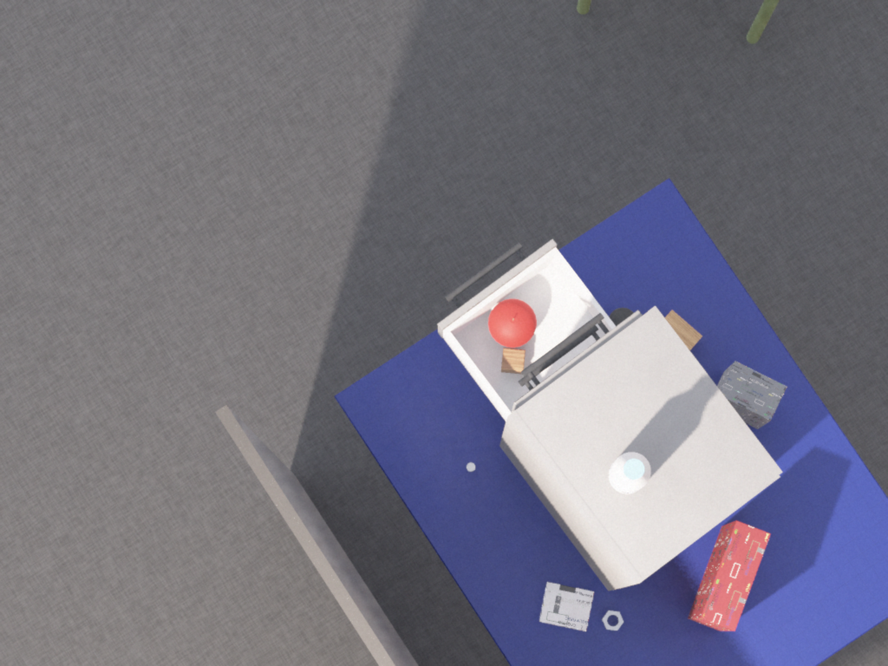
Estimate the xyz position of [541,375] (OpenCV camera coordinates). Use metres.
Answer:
(0.164, 0.072, 3.756)

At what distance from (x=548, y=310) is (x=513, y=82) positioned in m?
1.265

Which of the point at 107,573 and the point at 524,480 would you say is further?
the point at 107,573

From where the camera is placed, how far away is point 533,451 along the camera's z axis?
3.356 meters

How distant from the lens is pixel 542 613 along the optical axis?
12.544 ft

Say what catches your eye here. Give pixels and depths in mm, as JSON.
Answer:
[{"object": "block", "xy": [512, 361], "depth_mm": 3722}]

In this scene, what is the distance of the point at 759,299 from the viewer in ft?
15.946

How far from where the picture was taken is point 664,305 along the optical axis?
3.923 meters

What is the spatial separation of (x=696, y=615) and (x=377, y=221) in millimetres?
1477

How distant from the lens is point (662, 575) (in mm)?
3860

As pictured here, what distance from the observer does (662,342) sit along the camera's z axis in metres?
3.366

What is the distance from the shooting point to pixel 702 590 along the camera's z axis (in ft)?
12.398

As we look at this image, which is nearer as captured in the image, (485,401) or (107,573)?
(485,401)

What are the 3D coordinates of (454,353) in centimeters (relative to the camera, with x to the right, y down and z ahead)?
(1.8, 3.4, 376.2)

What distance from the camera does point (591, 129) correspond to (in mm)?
4911

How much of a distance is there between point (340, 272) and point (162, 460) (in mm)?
560

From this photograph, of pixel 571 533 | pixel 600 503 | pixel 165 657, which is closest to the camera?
pixel 600 503

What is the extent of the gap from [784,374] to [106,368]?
162.4 cm
